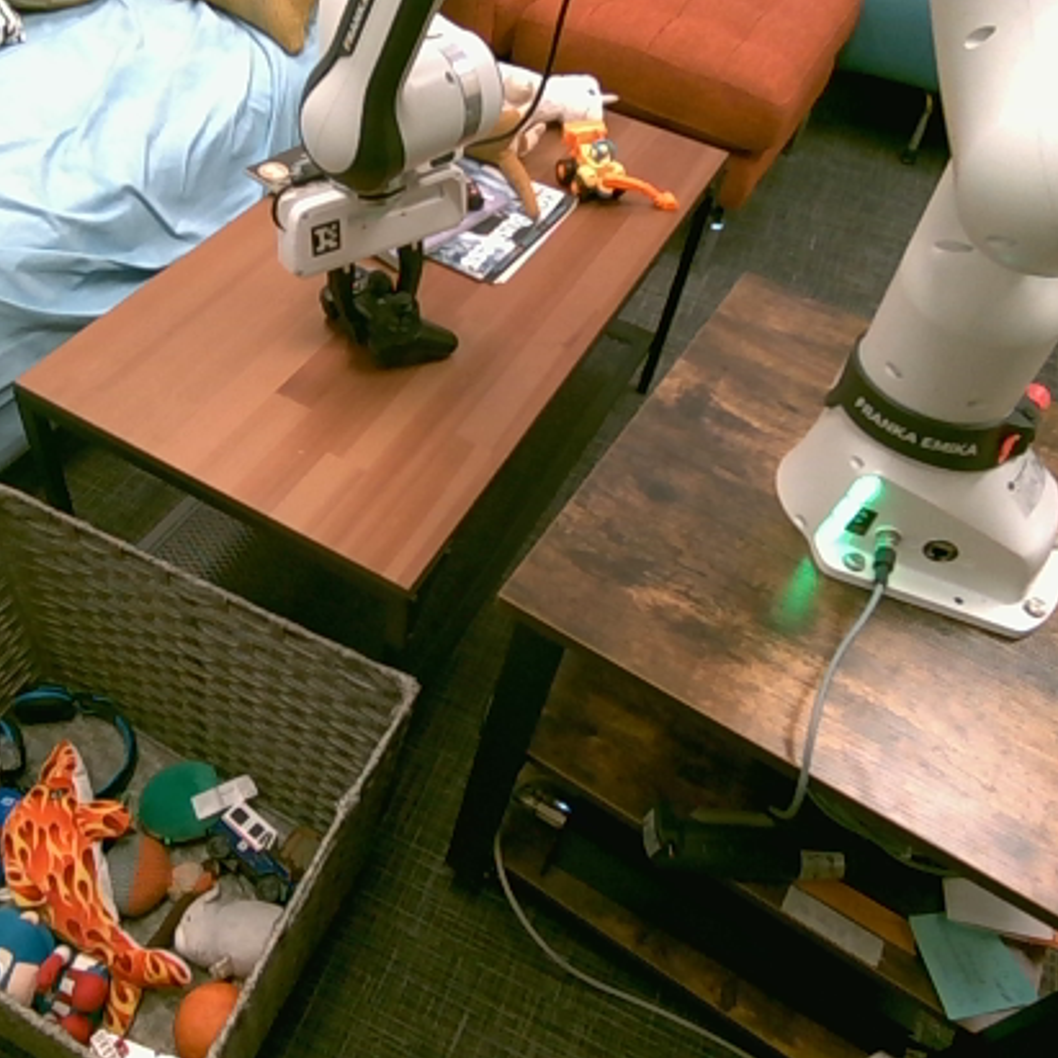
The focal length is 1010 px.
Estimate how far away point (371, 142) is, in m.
0.758
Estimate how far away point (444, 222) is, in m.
1.013
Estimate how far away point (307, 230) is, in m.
0.930
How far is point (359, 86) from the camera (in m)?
0.743
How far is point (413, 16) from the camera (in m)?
0.692
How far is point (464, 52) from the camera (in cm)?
80.6
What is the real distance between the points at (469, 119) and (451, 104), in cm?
2.7
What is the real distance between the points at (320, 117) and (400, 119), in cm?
6.6
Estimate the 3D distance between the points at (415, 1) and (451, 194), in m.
0.319
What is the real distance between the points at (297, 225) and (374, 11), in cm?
24.8
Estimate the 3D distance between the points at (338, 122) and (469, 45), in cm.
13.9
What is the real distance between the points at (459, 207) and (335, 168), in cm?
25.0
